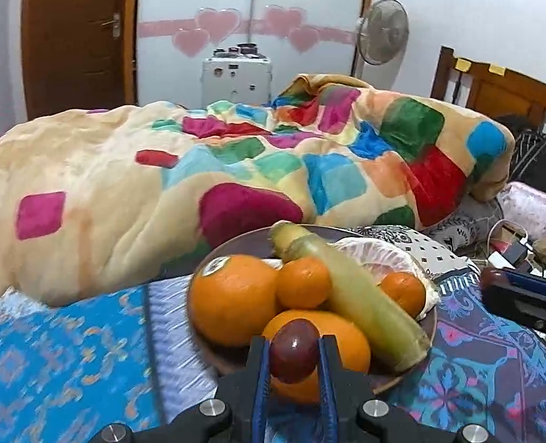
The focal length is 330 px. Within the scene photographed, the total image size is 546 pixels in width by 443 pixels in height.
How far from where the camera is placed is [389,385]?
16.9 centimetres

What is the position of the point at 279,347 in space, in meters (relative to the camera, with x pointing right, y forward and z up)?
(0.002, 0.110, -0.045)

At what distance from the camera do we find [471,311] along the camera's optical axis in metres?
0.251

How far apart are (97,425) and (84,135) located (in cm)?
67.0

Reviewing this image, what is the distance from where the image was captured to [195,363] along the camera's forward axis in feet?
0.675

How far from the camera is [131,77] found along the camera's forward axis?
1.672 m

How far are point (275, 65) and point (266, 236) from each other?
1.927 m

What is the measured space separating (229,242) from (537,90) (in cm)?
141.7

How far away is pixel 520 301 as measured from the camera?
0.127 meters

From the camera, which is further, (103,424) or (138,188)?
(138,188)

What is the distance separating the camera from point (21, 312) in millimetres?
296

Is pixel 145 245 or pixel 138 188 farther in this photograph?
pixel 138 188

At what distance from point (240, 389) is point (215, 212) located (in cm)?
35.5

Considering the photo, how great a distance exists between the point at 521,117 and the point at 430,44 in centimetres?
75.7

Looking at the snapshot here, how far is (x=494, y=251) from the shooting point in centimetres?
64.9

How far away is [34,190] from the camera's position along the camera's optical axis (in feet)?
1.446

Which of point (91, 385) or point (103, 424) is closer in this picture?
point (103, 424)

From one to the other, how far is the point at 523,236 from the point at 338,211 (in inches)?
26.32

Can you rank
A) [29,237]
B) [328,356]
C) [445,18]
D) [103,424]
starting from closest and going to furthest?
[328,356] < [103,424] < [29,237] < [445,18]

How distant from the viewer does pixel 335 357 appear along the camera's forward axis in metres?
0.098

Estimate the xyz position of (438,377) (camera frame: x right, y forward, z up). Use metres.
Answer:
(0.120, 0.193, -0.110)

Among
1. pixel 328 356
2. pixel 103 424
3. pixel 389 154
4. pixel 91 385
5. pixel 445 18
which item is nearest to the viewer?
pixel 328 356

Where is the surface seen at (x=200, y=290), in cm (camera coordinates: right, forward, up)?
(-4.5, 19.5, -4.2)
